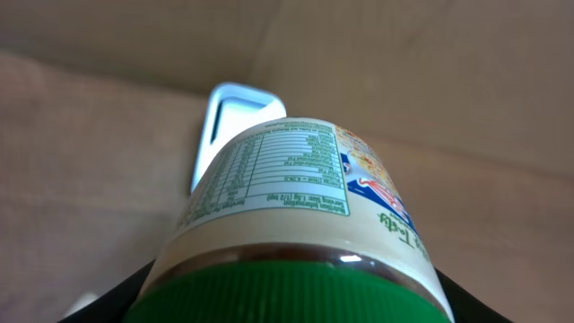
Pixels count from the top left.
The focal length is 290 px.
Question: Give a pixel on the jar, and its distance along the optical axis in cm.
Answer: (296,197), 6.3 centimetres

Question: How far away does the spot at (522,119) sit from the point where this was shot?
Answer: 43.0 centimetres.

